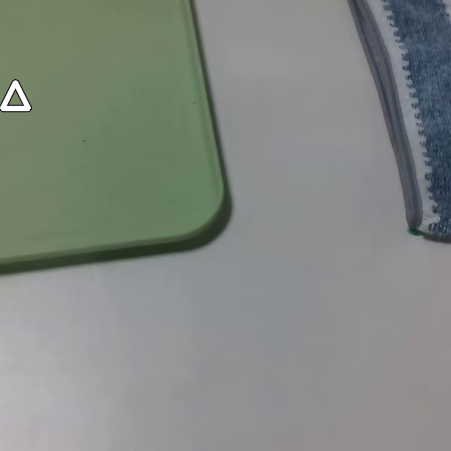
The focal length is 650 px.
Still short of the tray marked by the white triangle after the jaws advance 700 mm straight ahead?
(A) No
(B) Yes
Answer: (A) No
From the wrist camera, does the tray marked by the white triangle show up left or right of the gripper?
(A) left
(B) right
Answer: (A) left
